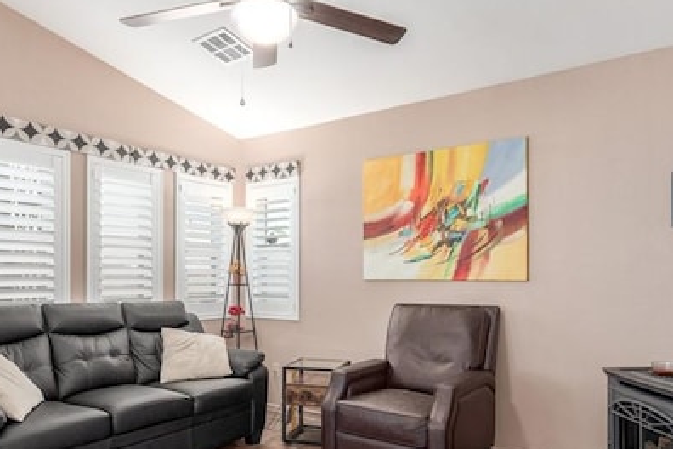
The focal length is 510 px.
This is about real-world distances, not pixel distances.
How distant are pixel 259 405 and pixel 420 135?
2430 mm

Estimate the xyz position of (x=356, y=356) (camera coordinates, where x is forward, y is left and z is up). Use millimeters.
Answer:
(4260, -163, -1130)

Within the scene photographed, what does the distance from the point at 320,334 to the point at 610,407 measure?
2.38m

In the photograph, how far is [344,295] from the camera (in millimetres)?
4369

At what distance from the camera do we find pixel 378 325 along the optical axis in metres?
4.17

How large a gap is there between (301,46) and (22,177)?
2.11 m

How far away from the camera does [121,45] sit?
12.5ft

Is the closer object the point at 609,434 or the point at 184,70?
the point at 609,434

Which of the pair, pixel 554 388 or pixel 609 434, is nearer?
pixel 609 434

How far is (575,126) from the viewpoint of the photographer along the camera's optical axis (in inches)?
136

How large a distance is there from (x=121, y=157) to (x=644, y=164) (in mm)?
3688

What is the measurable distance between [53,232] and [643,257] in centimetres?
392

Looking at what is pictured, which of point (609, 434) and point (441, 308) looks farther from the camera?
point (441, 308)

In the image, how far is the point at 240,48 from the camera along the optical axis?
3.69 metres

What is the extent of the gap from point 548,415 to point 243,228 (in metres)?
3.06

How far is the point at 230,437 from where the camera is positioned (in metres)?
3.50

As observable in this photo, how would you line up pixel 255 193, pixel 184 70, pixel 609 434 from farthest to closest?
pixel 255 193 → pixel 184 70 → pixel 609 434

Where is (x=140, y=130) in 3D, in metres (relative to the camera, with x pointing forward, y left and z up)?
(4.29, 1.63, 0.77)

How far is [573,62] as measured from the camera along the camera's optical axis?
3435 millimetres

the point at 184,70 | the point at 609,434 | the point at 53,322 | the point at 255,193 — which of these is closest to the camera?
the point at 609,434

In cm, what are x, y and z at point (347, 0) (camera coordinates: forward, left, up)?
(309, -6, 127)

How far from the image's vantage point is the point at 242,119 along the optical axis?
15.8 feet

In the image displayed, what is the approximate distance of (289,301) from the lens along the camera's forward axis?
4680 mm
